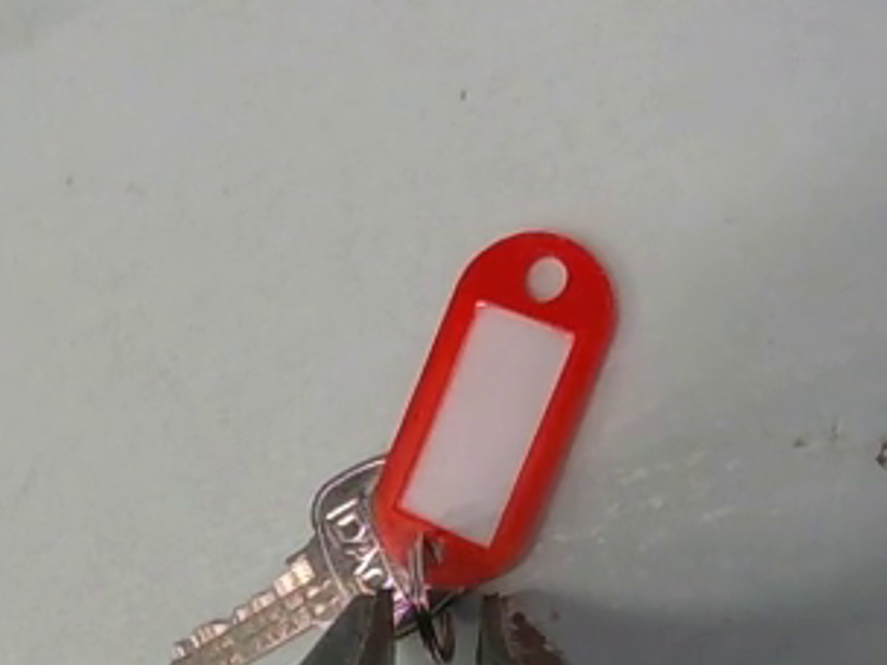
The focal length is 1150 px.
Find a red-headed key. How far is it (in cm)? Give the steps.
Position in the image: (506, 383)
Endpoints: (425, 580), (565, 240)
Span in the image = √((565 - 425)² + (580 - 240)²) = 368 px
Actual span ≈ 4.9 cm
Depth = focal length × actual span / span in the image = 1150 × 4.9 / 368 = 15.3 cm
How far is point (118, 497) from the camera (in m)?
0.177
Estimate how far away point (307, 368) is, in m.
0.166
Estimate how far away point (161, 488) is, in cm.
17.4
